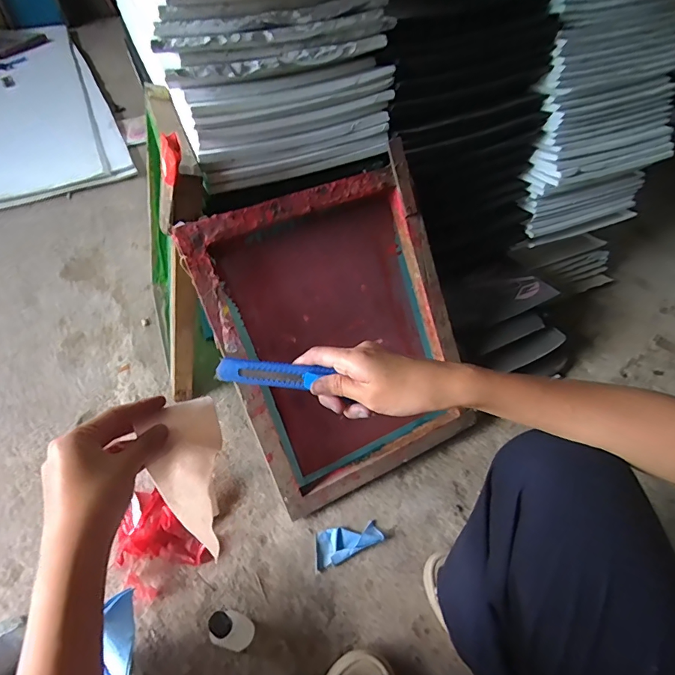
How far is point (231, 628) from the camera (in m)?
0.521
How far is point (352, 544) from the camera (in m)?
0.632
